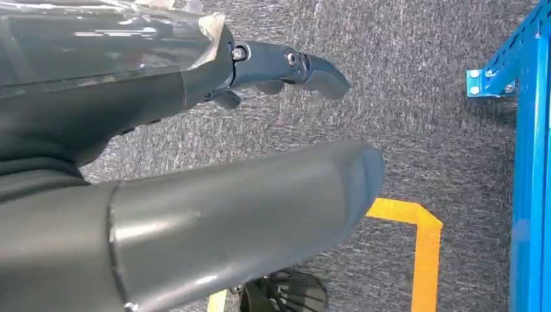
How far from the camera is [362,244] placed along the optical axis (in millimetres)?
461

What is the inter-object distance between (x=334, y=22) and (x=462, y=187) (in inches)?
14.41

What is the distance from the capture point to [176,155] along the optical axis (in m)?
0.580

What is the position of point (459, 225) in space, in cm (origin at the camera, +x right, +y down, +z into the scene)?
(28.3, 10.4, 42.8)

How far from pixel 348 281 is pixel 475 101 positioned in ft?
1.167

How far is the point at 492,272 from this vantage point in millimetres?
408

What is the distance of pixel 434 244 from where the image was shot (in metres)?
0.433

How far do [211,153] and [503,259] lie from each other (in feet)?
1.668

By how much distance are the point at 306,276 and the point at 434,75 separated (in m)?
0.399

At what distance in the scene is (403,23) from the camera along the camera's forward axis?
0.499 meters

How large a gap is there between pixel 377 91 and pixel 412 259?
0.281m

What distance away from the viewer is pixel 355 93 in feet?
1.649

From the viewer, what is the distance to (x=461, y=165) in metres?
0.440

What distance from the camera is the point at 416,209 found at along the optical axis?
448 mm

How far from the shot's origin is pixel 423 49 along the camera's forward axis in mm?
483

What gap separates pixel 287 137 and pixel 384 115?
0.173m

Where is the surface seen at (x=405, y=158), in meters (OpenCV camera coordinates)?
(0.216, 0.001, 0.464)

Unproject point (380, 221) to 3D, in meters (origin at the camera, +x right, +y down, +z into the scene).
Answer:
(0.172, 0.105, 0.459)
